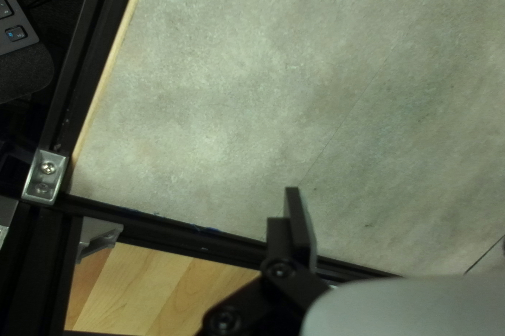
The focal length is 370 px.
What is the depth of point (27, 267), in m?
0.209
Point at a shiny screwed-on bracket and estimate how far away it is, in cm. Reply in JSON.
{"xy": [45, 177], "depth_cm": 24.9}
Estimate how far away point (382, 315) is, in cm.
7.3
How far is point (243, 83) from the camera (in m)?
0.257
